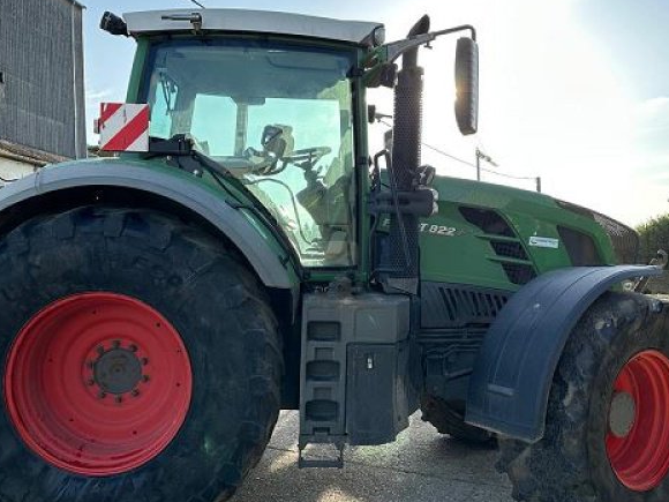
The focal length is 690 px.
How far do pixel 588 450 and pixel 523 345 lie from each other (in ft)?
1.69

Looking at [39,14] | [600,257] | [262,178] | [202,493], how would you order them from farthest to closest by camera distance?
[39,14] → [600,257] → [262,178] → [202,493]

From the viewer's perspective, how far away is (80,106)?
30.9m

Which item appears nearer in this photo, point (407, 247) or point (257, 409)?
point (257, 409)

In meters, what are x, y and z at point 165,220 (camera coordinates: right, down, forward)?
(-0.75, -0.13, 3.06)

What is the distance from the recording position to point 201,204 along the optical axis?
9.89ft

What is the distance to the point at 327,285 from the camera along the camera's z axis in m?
3.50

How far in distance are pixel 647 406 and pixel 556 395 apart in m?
0.79

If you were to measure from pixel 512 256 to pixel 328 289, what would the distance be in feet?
3.85

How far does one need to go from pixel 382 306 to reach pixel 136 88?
1.68 meters

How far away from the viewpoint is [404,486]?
154 inches

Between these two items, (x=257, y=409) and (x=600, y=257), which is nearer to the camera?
(x=257, y=409)

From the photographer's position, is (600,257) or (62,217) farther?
(600,257)

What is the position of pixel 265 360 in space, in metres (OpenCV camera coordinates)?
(-0.29, 0.47, 2.93)

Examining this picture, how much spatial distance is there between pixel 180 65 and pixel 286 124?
2.04ft

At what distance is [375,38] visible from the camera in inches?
139

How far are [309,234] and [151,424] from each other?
3.92 feet

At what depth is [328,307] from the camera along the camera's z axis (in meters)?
3.16

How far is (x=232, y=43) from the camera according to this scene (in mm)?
3535

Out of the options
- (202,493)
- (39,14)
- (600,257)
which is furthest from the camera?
(39,14)

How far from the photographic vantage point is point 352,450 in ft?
15.3

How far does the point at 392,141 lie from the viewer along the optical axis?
367cm

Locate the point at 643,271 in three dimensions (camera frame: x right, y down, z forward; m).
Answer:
(1.56, 0.10, 3.48)
